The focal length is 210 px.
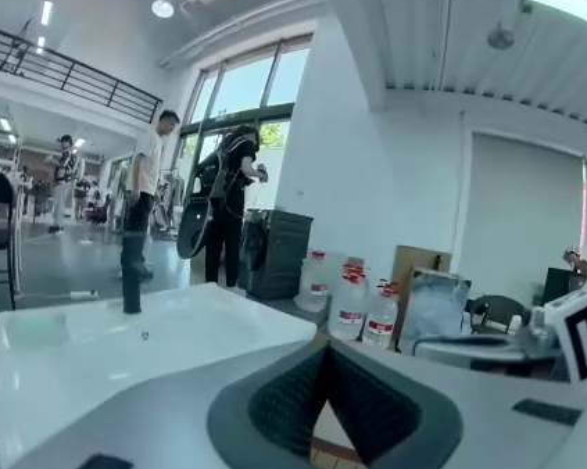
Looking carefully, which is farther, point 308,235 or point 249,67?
point 249,67

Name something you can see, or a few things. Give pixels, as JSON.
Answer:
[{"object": "sink", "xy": [117, 335]}]

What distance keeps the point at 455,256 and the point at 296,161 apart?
229.6 cm

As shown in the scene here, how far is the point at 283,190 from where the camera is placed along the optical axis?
9.400 feet

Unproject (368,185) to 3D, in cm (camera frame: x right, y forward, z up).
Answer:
(86.6, 231.7, 58.8)

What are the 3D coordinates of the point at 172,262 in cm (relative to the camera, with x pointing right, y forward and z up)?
(-179.3, 293.9, -40.6)

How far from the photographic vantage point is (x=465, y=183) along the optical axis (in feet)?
5.825

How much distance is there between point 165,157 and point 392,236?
524.2 cm

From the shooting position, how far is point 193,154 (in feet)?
14.636

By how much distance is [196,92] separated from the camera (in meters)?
4.667

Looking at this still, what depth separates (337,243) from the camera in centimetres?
246.5

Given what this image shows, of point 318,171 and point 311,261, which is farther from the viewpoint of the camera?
point 318,171

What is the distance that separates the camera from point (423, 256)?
1.923m

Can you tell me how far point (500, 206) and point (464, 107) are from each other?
1.225m

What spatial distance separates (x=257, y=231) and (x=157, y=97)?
18.590ft

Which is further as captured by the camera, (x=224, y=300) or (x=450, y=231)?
(x=450, y=231)

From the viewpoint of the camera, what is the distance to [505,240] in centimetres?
162.9

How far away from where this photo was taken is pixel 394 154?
2175 mm
